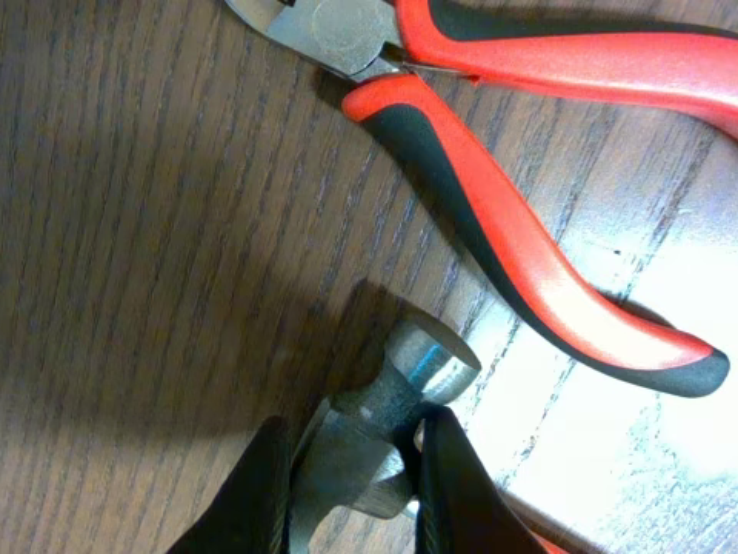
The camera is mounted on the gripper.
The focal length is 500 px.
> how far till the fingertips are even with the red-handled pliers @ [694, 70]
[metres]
Roughly 0.007 metres
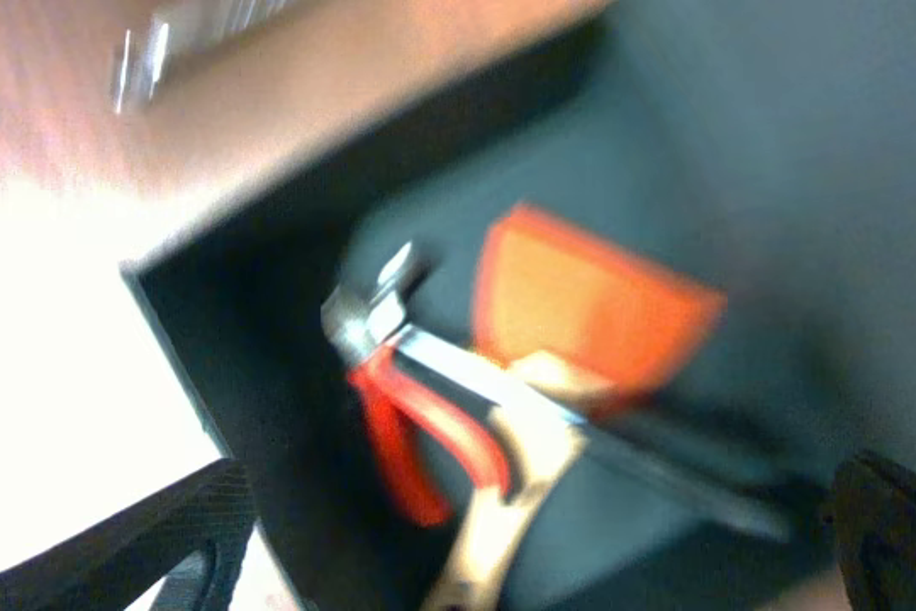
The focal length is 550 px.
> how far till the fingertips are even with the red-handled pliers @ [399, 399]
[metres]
Roughly 0.122 metres
